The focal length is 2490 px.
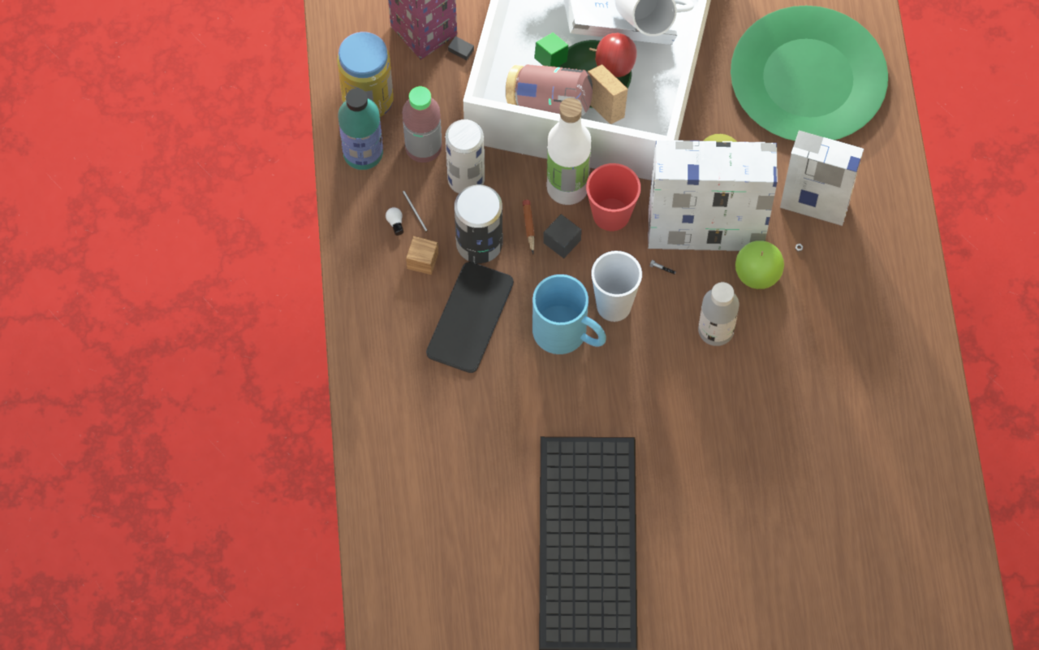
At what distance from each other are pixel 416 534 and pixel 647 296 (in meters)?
0.476

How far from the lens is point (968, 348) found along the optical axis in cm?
447.2

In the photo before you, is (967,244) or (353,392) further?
(967,244)

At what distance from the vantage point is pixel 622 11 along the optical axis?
3.569 m

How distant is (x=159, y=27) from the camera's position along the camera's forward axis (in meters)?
4.743

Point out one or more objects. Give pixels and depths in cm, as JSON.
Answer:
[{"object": "plate", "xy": [809, 73], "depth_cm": 365.1}, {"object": "keyboard", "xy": [588, 543], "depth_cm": 334.4}]

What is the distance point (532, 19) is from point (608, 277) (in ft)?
1.496

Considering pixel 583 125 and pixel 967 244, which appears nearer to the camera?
pixel 583 125

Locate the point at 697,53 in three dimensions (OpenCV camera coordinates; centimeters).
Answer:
(26.1, -39.7, 364.8)

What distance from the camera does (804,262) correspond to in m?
3.531

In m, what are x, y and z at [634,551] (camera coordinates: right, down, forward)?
(0.154, 0.303, 3.339)

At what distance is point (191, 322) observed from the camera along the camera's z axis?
4.491m

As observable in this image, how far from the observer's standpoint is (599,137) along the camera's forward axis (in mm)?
3505

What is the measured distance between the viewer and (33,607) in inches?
168.20

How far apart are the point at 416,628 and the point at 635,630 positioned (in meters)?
0.290

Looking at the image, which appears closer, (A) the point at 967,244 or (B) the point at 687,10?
(B) the point at 687,10

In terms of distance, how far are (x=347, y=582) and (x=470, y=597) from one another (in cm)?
16.7

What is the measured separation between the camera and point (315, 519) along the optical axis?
4.338 m
